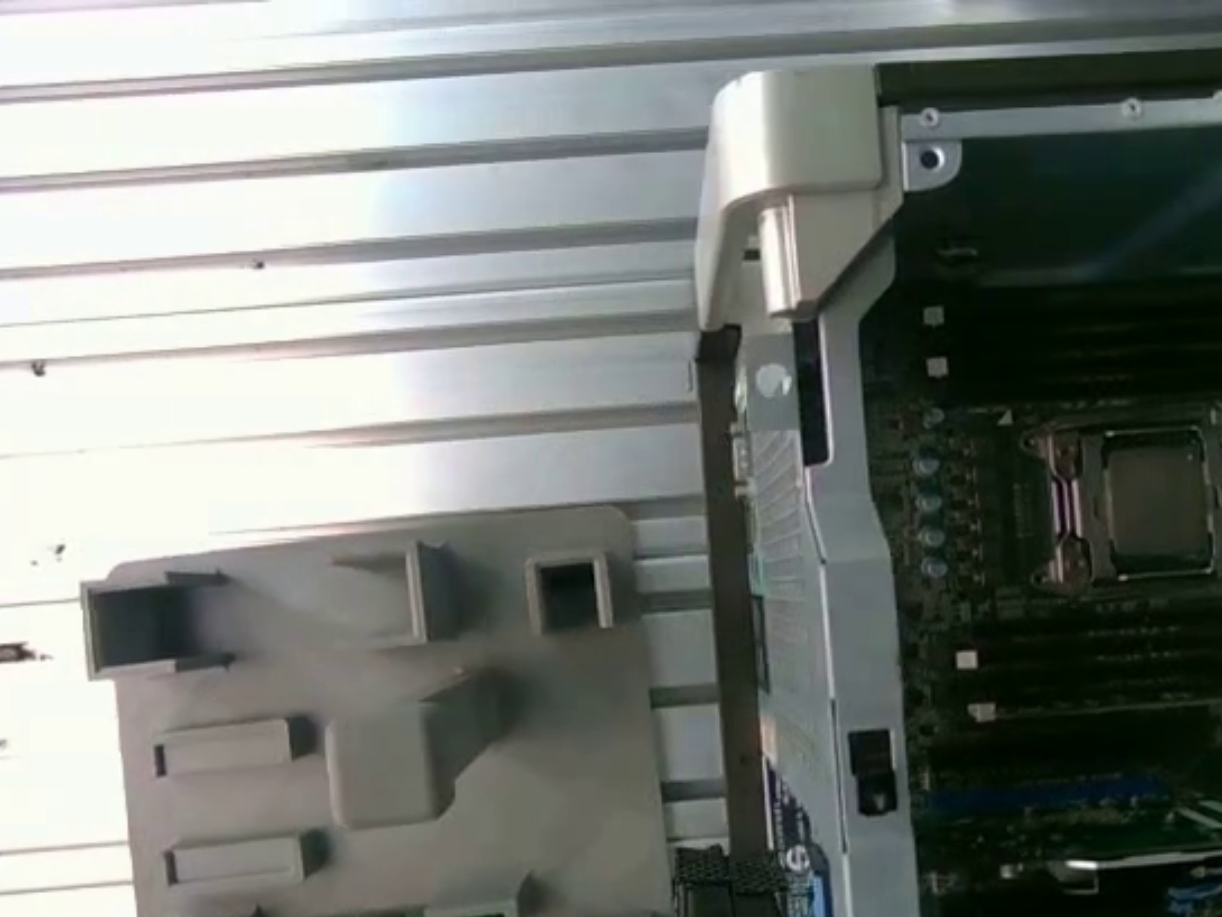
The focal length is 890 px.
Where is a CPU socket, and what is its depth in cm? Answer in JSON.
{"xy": [1151, 492], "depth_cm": 35.6}
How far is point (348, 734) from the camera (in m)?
0.23
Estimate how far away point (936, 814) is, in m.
0.35
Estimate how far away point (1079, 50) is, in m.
0.39
